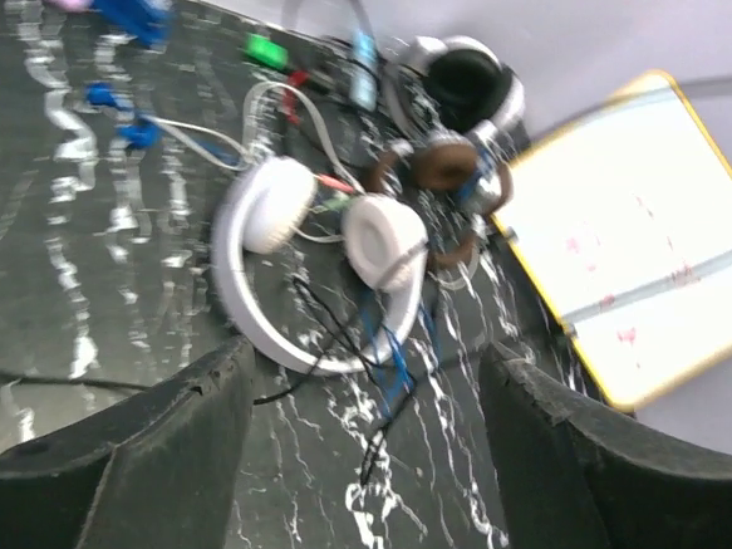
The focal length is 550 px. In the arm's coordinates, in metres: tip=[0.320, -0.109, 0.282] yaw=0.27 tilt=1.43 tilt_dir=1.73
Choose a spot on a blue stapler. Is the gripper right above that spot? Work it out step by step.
Blue stapler: pixel (129, 3)
Where the gripper would land: (89, 477)
Gap right in the picture ≈ -0.069 m (measured in the arm's xy plane; from this camera angle, the point appears right of the landing spot)
Gap up in the picture ≈ 0.373 m
Picture right, in the arm's axes = (cos(yaw), sin(yaw)) = (cos(0.27), sin(0.27)) = (0.964, 0.267)
Picture up, in the arm's axes = (-sin(yaw), cos(yaw)) = (-0.267, 0.964)
Move = gap right * picture right + gap up * picture up = -0.069 * (0.964, 0.267) + 0.373 * (-0.267, 0.964) = (-0.166, 0.341) m
New position = tip + move = (0.320, -0.109) + (-0.166, 0.341) = (0.154, 0.232) m
Length of the move = sqrt((-0.166)^2 + 0.341^2) = 0.379 m
Lined up (within 0.02 m)? 0.379 >= 0.02, so no
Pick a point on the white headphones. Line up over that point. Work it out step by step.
White headphones: pixel (266, 204)
Where the gripper would land: (89, 477)
Gap right in the picture ≈ 0.062 m
Gap up in the picture ≈ 0.199 m
Picture right, in the arm's axes = (cos(yaw), sin(yaw)) = (cos(0.27), sin(0.27)) = (0.964, 0.267)
Picture up, in the arm's axes = (-sin(yaw), cos(yaw)) = (-0.267, 0.964)
Move = gap right * picture right + gap up * picture up = 0.062 * (0.964, 0.267) + 0.199 * (-0.267, 0.964) = (0.007, 0.208) m
New position = tip + move = (0.320, -0.109) + (0.007, 0.208) = (0.327, 0.099) m
Length of the move = sqrt(0.007^2 + 0.208^2) = 0.208 m
Lined up before the move (within 0.02 m)? 0.208 >= 0.02, so no
